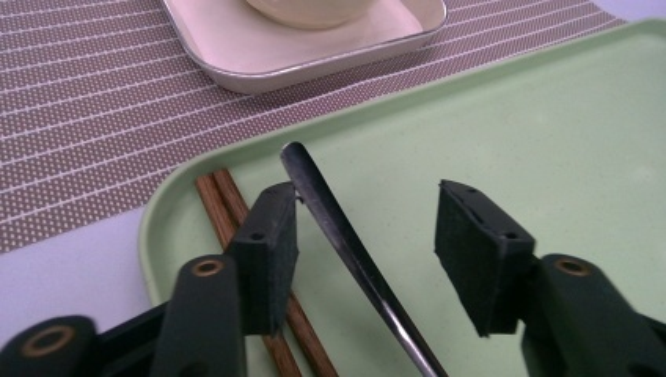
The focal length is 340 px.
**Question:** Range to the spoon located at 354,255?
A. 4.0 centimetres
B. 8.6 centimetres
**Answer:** B.

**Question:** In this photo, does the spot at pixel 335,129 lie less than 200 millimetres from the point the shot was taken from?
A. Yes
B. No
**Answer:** A.

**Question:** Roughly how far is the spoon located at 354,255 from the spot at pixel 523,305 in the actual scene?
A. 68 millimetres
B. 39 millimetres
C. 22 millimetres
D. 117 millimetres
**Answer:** B.

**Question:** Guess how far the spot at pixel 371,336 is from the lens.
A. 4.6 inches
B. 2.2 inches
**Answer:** A.

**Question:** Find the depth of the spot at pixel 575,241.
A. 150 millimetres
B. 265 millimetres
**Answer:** A.

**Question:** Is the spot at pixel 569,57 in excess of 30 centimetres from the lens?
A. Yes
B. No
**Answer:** B.

